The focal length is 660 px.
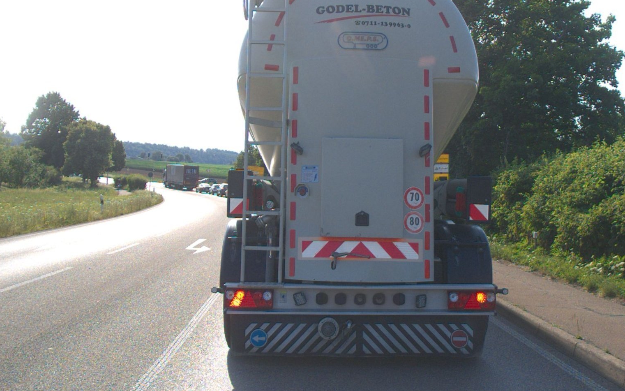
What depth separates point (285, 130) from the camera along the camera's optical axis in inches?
262

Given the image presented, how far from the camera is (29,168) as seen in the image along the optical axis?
72809 mm

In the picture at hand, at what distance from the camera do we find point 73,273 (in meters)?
12.0

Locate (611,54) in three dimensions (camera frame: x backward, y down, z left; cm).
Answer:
(-2436, -499, -1113)

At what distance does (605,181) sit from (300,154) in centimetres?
904

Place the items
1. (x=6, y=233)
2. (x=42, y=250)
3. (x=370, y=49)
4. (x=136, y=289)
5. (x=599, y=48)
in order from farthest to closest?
(x=599, y=48), (x=6, y=233), (x=42, y=250), (x=136, y=289), (x=370, y=49)

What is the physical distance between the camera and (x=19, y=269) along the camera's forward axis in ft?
41.2

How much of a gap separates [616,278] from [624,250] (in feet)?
4.47

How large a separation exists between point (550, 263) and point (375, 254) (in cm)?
759

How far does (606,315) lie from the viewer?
7.87m

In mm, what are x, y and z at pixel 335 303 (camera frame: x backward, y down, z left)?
(-5867, 906, -205)

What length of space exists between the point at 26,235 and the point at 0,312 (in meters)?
13.9

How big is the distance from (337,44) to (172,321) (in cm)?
377

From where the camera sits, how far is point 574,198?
42.7ft

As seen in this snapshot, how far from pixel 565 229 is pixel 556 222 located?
182cm

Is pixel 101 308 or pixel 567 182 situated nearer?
pixel 101 308

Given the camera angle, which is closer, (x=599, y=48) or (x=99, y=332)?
(x=99, y=332)

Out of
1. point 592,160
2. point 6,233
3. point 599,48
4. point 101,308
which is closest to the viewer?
point 101,308

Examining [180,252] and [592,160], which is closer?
[592,160]

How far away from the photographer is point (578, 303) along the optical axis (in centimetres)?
882

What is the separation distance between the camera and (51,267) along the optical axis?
12.9 m

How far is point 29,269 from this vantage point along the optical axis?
41.5 ft

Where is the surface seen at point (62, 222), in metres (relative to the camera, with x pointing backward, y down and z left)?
(-26.20, 0.99, 9.75)
